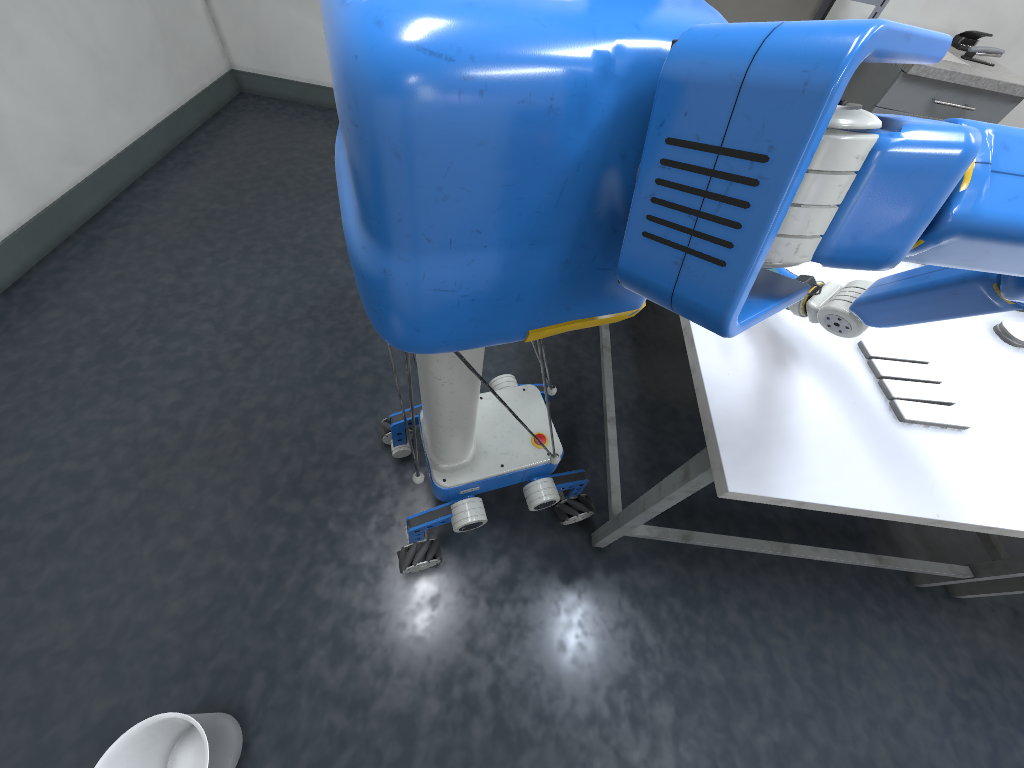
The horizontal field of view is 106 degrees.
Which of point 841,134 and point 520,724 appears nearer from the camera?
point 841,134

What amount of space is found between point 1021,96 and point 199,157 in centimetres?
397.3

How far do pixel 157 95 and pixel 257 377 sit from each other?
1.784 meters

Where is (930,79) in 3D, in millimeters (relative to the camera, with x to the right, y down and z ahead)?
(1875, -1364, 1733)

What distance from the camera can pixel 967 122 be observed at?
0.251 m

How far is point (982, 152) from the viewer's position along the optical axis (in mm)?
245

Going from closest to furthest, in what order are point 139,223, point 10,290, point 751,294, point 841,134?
point 841,134, point 751,294, point 10,290, point 139,223

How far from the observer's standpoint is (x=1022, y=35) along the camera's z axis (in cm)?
199.1

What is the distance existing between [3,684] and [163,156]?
231.0 centimetres

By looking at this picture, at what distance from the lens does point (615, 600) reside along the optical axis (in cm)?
115.6

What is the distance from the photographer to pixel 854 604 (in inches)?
48.80

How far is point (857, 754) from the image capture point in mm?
1028

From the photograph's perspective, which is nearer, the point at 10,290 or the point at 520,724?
the point at 520,724

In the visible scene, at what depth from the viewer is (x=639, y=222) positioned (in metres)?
0.292

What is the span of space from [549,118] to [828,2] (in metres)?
2.875

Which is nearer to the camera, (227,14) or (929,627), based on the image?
(929,627)

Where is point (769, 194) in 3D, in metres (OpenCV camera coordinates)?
(0.145, -0.107, 0.218)

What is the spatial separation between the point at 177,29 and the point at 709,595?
354.8 cm

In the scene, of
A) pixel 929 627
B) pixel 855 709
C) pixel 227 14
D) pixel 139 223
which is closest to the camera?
pixel 855 709

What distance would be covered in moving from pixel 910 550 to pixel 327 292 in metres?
2.434

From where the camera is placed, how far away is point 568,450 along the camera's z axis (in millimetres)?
1408

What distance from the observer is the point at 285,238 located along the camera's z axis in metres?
1.822

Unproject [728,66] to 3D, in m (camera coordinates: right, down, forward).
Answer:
(0.120, -0.175, 0.214)
